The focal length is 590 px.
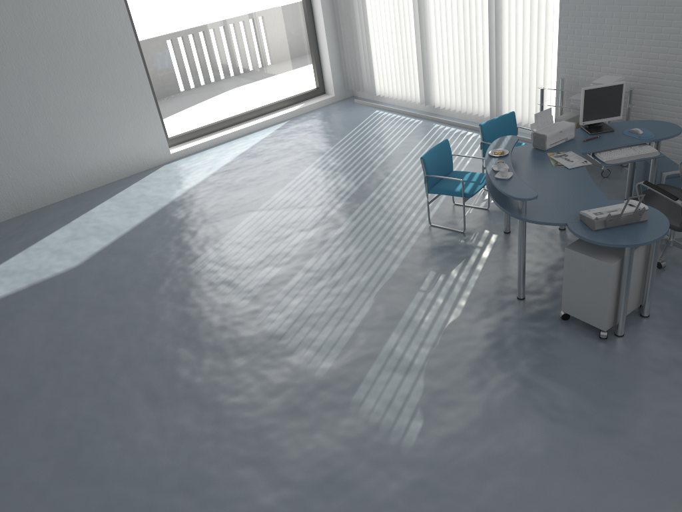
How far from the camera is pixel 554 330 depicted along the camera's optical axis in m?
4.22

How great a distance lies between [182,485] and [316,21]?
7891 millimetres

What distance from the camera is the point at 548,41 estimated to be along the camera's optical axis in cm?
662

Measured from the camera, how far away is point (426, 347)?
168 inches

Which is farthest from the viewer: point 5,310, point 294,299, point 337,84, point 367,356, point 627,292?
point 337,84

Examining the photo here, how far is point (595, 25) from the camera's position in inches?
237

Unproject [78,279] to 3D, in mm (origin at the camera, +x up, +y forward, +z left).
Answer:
(-230, 5902, 2619)

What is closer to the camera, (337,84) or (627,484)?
(627,484)

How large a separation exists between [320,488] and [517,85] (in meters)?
5.57

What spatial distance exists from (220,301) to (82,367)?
1.21 m

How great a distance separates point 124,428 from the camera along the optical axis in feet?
13.1

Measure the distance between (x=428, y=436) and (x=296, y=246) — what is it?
2744mm

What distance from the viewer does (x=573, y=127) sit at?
16.8 ft

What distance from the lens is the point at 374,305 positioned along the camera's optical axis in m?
4.79

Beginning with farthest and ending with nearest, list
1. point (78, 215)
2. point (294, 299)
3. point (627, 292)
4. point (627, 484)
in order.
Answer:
point (78, 215) → point (294, 299) → point (627, 292) → point (627, 484)

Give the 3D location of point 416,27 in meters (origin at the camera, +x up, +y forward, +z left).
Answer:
(3.14, 8.11, -1.04)

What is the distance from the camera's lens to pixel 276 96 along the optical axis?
965 centimetres

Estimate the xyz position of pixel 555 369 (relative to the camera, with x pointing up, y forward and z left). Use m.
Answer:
(-0.74, 3.89, -1.41)

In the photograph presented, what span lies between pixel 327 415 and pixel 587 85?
14.8 ft

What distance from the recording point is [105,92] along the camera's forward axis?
25.4 ft

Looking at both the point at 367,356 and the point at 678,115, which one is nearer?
the point at 367,356

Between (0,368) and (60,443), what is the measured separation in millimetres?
1262

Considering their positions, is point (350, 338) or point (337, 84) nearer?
point (350, 338)
